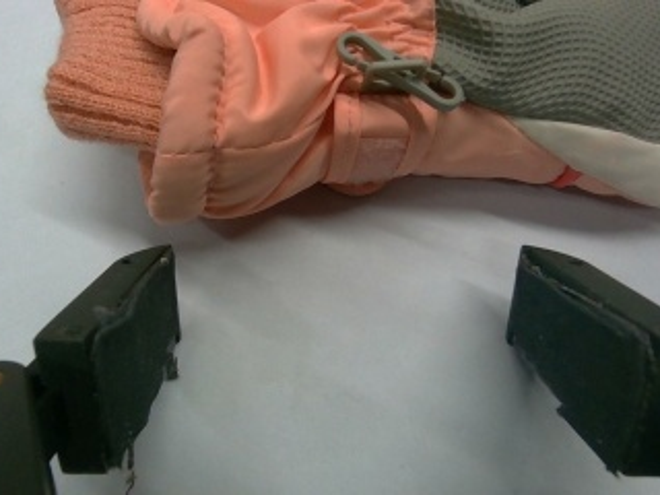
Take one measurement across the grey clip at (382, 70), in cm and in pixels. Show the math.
Actual span ≈ 2.7 cm
Edge pixels: (339, 52), (458, 104)
Apparent span = √((458 - 339)² + (104 - 52)²) = 130 px
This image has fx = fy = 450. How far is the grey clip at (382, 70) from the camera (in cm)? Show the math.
Depth = focal length · actual span / apparent span = 450 · 2.7 / 130 = 9.3 cm
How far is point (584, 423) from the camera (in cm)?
7.0
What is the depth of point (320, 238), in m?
0.120
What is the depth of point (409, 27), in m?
0.098
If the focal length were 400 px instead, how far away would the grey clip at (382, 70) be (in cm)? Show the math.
Depth = focal length · actual span / apparent span = 400 · 2.7 / 130 = 8.3 cm
